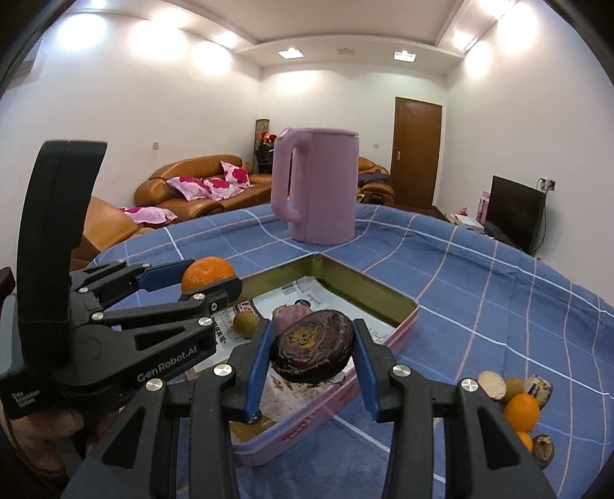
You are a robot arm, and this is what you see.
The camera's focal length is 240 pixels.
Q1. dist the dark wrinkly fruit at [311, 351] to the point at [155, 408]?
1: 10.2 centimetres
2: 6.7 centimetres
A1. 2

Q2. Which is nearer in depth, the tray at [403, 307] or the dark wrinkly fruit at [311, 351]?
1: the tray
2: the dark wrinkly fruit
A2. 2

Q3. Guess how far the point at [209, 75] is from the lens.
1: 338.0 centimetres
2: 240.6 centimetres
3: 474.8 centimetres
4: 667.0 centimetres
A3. 2

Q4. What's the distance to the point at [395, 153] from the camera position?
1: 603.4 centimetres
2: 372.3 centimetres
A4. 2

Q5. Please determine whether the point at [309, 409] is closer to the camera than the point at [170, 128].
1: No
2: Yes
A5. 2

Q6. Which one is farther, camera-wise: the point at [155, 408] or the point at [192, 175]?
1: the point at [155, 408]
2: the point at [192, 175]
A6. 2

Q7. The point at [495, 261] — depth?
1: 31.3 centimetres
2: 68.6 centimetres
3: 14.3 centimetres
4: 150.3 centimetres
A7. 1

